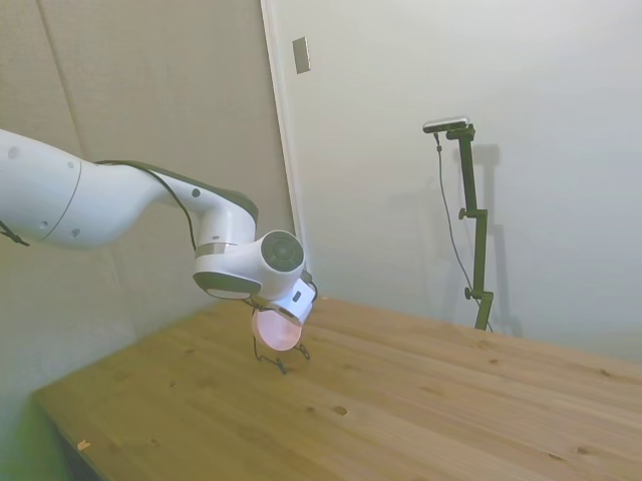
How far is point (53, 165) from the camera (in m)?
0.427
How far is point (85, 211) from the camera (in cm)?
45.0
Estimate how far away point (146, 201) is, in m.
0.537
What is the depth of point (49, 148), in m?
0.438
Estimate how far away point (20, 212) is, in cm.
41.2
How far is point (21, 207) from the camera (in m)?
0.409
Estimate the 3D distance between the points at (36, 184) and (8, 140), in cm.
5.1
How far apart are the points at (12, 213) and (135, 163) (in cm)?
17.0
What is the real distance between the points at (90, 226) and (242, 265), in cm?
21.6
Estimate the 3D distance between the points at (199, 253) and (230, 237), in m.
0.055
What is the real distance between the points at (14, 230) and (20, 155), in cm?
8.4
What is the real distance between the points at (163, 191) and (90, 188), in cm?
12.0
